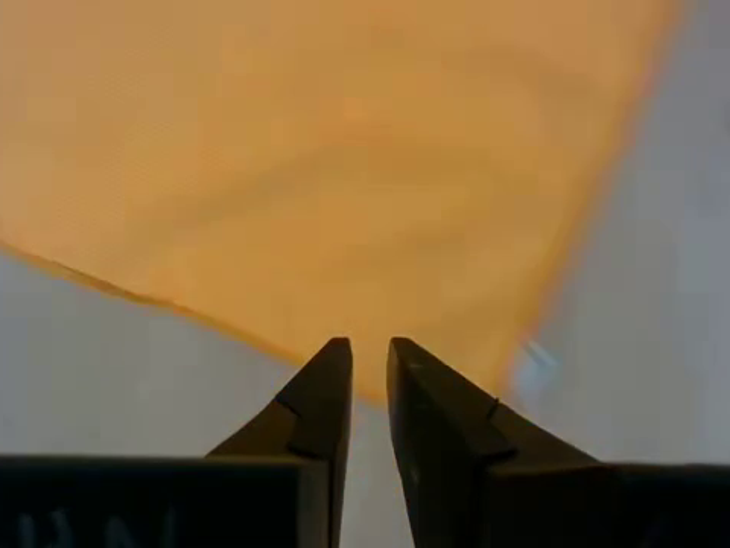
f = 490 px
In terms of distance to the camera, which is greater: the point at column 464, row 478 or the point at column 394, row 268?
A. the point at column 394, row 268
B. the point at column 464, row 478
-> A.
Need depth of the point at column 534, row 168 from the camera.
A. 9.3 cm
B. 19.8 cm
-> B.
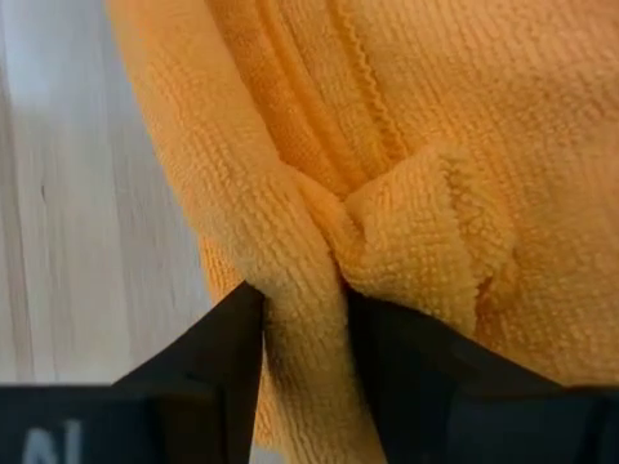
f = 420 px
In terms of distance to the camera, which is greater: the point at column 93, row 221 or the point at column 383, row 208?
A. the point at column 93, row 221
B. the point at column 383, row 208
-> A.
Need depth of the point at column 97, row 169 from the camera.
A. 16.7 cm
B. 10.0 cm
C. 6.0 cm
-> A.
